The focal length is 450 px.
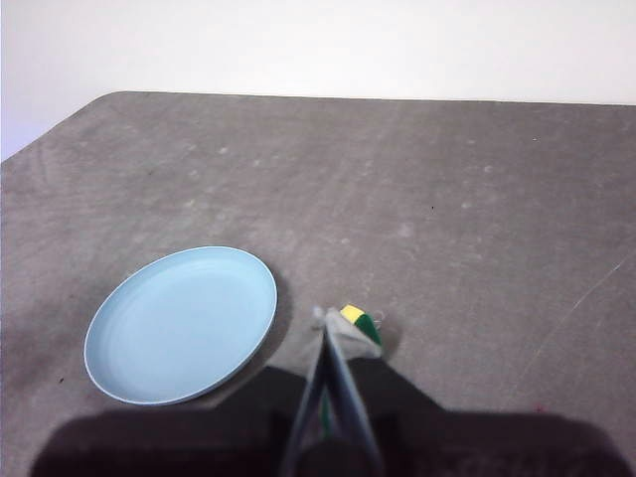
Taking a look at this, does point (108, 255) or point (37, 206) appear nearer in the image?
point (108, 255)

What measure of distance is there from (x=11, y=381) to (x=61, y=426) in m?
0.096

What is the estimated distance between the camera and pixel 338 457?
0.305 ft

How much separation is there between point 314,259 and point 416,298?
0.433 ft

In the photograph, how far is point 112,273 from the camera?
0.567 metres

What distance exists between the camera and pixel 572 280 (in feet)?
1.493

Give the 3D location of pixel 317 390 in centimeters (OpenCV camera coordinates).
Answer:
(-0.2, 3.8, 11.2)

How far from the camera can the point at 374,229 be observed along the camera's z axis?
1.827 feet

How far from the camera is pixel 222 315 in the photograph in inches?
18.98

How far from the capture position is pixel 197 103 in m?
0.901

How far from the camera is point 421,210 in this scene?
56.9cm

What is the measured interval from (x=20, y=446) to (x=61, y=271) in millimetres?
236

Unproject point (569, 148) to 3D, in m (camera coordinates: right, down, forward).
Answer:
(0.333, -0.121, 0.616)

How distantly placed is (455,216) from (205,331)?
322mm

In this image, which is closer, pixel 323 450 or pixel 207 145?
pixel 323 450

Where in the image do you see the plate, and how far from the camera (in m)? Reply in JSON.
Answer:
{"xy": [183, 324], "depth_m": 0.480}

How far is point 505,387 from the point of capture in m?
0.387

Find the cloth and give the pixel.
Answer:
[359, 320]

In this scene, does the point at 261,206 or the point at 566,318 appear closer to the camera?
the point at 566,318
